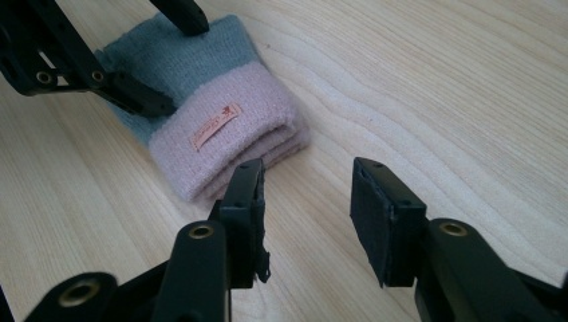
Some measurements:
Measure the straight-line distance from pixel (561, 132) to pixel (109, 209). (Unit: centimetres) 27.1 cm.
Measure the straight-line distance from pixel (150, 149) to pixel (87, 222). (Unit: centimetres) 6.8 cm.
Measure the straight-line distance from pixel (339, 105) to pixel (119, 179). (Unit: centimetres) 15.3 cm.
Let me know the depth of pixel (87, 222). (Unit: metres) 0.187 m.
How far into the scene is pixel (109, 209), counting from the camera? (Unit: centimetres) 18.8 cm.
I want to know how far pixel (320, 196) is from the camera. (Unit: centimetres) 16.8 cm.
